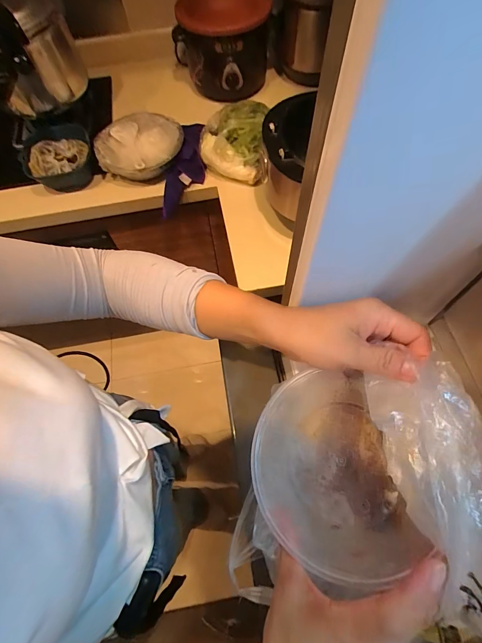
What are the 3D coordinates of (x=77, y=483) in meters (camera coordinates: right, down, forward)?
(-0.117, 0.116, 0.234)

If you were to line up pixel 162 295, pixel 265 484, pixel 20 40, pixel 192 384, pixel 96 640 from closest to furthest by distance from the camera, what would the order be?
pixel 265 484 → pixel 162 295 → pixel 96 640 → pixel 20 40 → pixel 192 384

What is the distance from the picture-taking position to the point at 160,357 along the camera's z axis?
4.948 feet

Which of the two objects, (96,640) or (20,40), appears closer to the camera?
(96,640)

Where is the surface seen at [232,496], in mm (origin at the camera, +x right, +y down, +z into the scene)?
(-34, 672, 1253)

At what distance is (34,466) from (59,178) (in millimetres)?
735

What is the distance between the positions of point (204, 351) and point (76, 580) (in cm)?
130.1

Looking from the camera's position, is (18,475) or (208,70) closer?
(18,475)

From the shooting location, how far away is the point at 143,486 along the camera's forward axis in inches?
15.09

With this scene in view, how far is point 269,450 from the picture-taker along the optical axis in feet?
0.873

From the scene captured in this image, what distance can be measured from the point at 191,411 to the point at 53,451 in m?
1.195

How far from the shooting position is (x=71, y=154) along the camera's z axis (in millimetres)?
787

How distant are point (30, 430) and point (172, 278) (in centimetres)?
16.3

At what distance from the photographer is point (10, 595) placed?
7.23 inches

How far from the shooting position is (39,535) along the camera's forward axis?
0.205 metres

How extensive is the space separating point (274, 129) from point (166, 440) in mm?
583

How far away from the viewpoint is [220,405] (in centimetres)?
139.1

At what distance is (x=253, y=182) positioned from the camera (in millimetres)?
781

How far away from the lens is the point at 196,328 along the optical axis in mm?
309

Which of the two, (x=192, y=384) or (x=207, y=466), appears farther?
(x=192, y=384)

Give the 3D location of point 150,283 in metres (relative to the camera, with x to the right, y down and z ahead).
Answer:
(-0.087, -0.037, 0.315)

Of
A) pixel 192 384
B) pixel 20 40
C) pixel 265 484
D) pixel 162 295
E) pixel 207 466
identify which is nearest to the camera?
pixel 265 484

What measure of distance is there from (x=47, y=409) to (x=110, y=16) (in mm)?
1570
